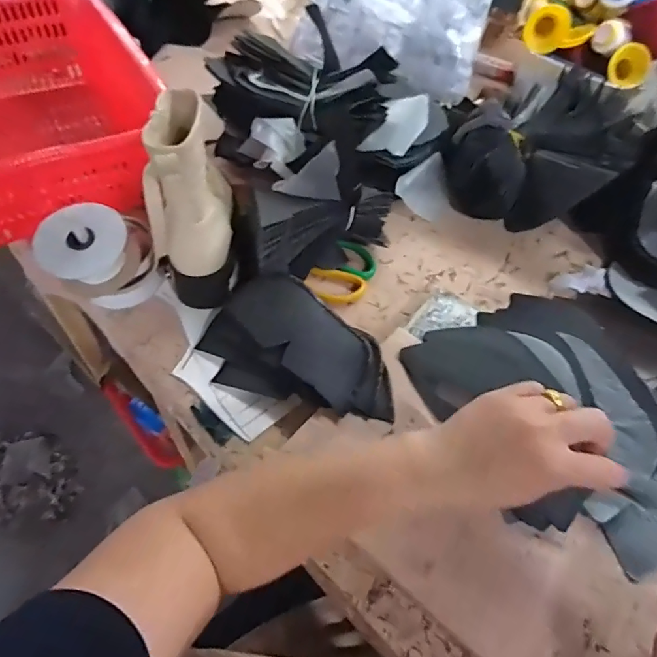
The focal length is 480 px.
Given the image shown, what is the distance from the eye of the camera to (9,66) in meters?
0.749

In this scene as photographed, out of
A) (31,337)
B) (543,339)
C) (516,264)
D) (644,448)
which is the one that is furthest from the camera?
(31,337)

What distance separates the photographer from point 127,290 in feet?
1.823

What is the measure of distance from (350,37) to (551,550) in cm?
75.7

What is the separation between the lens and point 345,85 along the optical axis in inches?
22.94

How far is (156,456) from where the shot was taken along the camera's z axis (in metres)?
1.043

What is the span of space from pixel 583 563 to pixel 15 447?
1246mm

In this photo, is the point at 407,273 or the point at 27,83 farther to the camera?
the point at 27,83

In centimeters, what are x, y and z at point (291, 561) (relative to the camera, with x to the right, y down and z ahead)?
(-2.7, 17.2, 35.3)

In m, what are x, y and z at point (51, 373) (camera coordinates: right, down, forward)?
(-0.748, 0.121, 1.288)

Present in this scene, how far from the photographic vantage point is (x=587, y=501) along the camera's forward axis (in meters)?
0.428

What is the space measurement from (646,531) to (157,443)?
899 millimetres

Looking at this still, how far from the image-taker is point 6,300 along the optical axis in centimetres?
130.7

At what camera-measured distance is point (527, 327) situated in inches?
20.37

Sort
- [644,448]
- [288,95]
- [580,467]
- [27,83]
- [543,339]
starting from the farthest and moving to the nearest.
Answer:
1. [27,83]
2. [288,95]
3. [543,339]
4. [644,448]
5. [580,467]

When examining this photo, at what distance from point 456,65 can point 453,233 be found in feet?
1.095

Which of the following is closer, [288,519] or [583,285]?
[288,519]

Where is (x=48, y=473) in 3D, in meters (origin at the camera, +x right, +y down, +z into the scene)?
(-0.668, 0.346, 1.134)

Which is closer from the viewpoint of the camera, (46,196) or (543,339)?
(543,339)

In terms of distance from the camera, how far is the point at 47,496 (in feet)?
3.691

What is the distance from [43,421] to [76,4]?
0.970 meters

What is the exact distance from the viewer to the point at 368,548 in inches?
16.18

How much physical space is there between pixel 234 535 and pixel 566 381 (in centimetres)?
35.0
